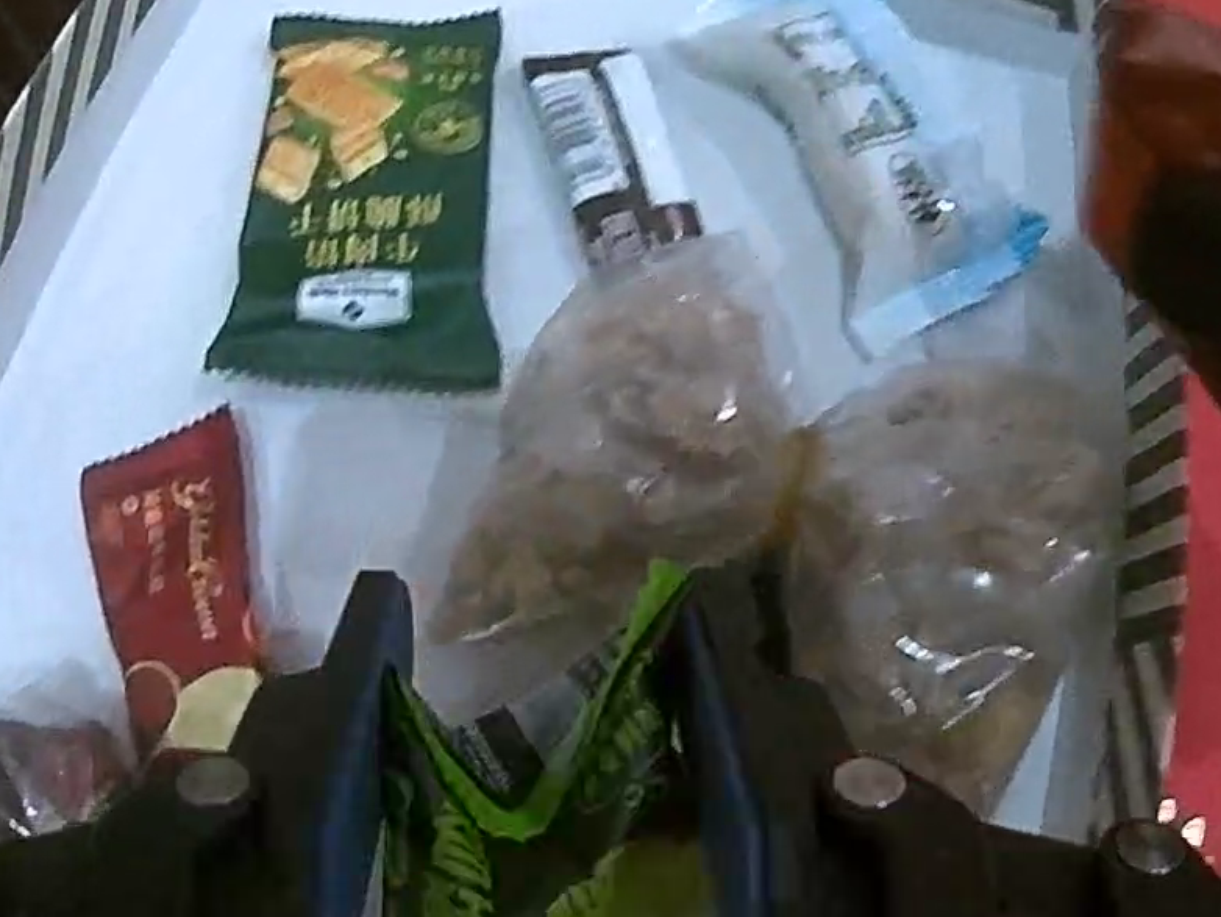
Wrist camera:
To shift a digital zoom from framing the red foil packet located at (x=163, y=513) to framing the green packet located at (x=363, y=238), which horizontal direction must the view pan in the image, right or left? Right.
A box must be placed so both the green packet located at (x=363, y=238) and the red foil packet located at (x=163, y=513) are to its left in the image. Which one should it sit just beside, the red foil packet located at (x=163, y=513) or the green packet located at (x=363, y=238)? The green packet.
